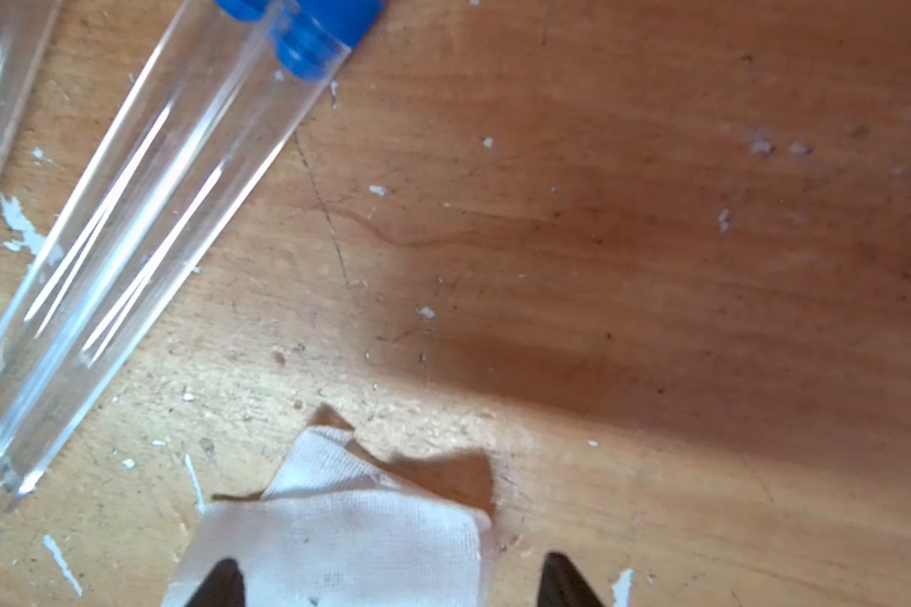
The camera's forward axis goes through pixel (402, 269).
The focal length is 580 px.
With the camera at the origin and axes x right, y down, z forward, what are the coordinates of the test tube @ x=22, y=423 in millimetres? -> (-101, 42, 159)
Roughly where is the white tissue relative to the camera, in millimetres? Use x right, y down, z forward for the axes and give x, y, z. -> (-8, 69, 143)
